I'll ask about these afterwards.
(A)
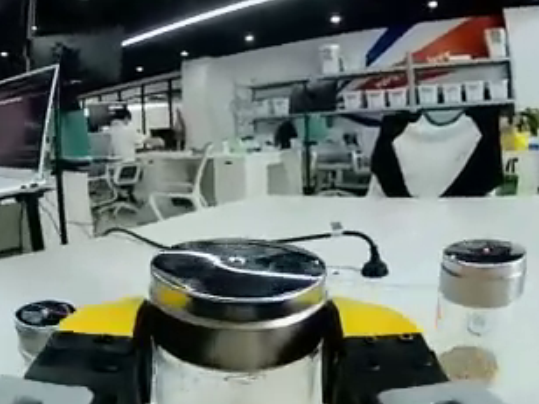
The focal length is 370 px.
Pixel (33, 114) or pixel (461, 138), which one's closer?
pixel (33, 114)
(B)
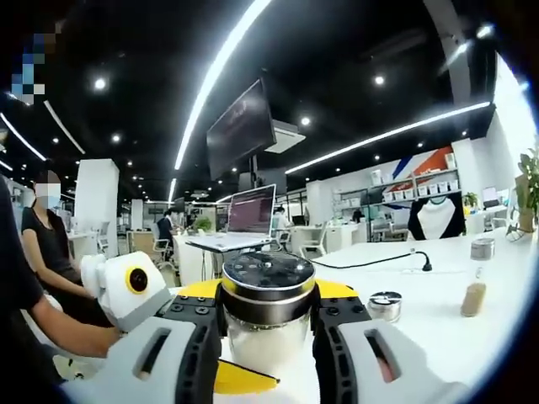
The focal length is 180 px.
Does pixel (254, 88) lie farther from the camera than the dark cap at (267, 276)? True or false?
true
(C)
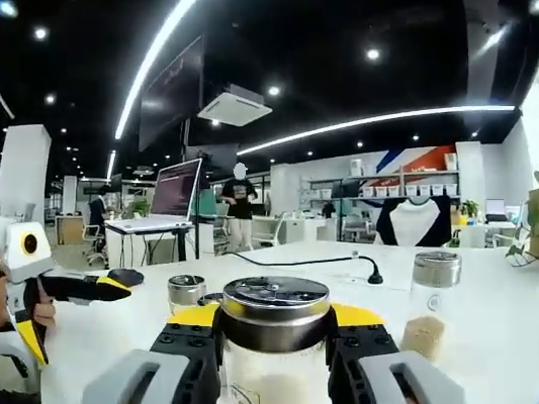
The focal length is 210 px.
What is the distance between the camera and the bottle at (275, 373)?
around 0.075 metres
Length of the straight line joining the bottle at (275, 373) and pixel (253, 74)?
around 3.431 metres
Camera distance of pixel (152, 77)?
around 2.527 metres
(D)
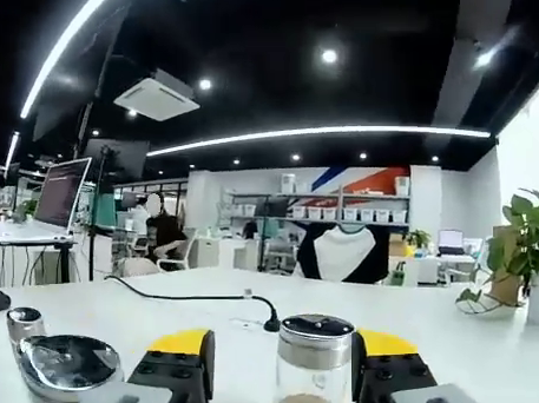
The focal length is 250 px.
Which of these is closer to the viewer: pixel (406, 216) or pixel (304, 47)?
pixel (304, 47)
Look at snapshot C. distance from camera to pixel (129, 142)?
around 4.458 metres
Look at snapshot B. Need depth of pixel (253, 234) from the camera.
around 0.799 metres
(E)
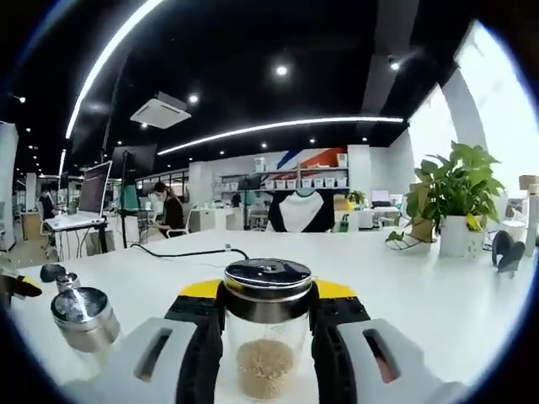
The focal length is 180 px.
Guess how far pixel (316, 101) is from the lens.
around 3.122 metres
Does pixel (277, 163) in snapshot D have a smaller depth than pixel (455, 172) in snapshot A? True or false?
false
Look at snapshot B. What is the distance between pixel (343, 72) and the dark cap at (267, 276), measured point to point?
around 2.954 metres
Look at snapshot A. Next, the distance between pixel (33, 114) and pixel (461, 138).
around 1.135 metres
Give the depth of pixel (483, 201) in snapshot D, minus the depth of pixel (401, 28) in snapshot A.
-1.469 metres
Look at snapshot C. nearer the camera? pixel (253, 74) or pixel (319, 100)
pixel (253, 74)
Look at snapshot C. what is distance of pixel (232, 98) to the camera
around 2.790 metres
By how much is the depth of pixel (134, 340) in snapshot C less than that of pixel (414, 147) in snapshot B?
3.430 metres
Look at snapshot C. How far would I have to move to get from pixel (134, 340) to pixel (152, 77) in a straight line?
around 3.566 metres
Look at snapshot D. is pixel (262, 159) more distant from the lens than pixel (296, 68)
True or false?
true
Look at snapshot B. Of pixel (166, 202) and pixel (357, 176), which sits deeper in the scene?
pixel (166, 202)
